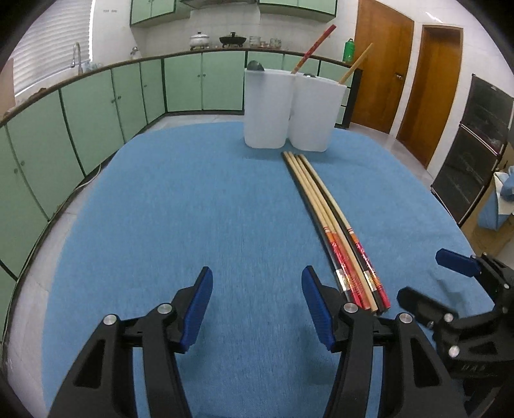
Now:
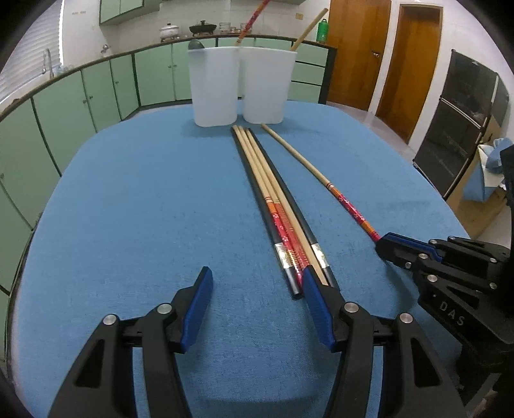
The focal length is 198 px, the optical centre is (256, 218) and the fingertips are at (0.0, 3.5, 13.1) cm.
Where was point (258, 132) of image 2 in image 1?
[309, 160]
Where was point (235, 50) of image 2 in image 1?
[293, 78]
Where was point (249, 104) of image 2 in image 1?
[298, 130]
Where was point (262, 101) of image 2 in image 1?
[311, 129]
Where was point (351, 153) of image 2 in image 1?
[387, 186]
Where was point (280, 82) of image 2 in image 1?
[329, 113]
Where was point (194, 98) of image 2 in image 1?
[247, 119]
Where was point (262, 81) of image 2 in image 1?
[313, 110]
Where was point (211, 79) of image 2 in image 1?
[267, 103]
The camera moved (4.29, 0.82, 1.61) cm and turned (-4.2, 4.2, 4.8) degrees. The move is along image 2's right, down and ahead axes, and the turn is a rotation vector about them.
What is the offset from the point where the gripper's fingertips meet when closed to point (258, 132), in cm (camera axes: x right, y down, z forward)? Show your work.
Match in image 1: (309, 160)
Lens distortion: too large to triangulate
Depth ≈ 26.0 cm
Right of the camera ≈ 0.3 cm
Down from the camera ≈ -12.1 cm
Offset = (right, down, depth) − fingertips = (0.3, -12.1, 26.0) − (0.0, 3.5, 13.1) = (0.3, -15.6, 12.9) cm
Between the fingers? no
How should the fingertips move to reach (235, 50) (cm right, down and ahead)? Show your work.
Match in image 1: (293, 78)
Lens distortion: too large to triangulate
Depth ≈ 17.6 cm
Right of the camera ≈ -2.5 cm
Down from the camera ≈ -20.6 cm
Offset = (right, down, depth) − fingertips = (-2.5, -20.6, 17.6) − (0.0, 3.5, 13.1) = (-2.5, -24.1, 4.5) cm
Between the fingers? no
